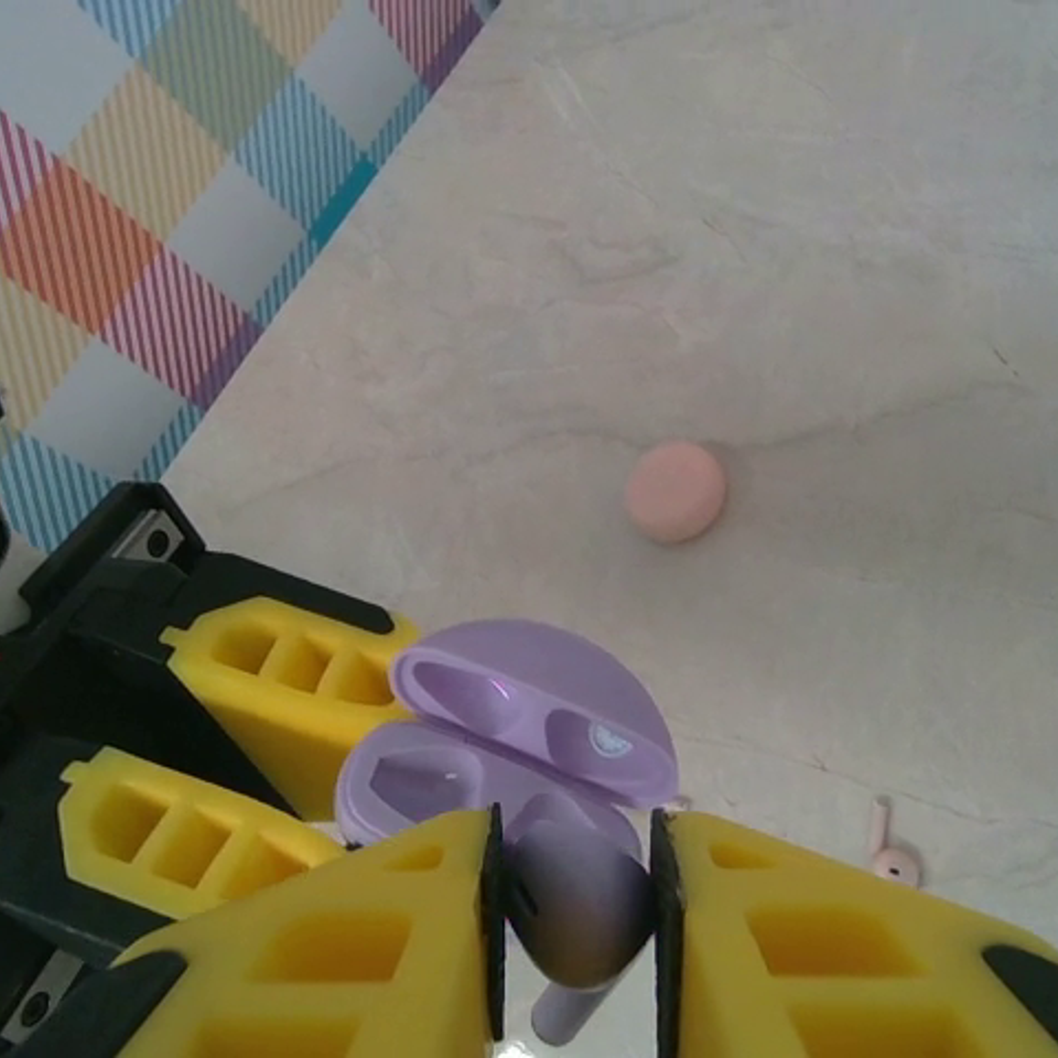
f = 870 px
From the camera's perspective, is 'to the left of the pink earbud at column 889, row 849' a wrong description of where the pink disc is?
no
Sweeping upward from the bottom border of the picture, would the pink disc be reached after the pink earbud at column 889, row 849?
yes
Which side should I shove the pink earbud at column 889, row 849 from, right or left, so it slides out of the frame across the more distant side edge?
right
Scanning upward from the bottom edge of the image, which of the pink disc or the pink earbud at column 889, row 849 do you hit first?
the pink earbud
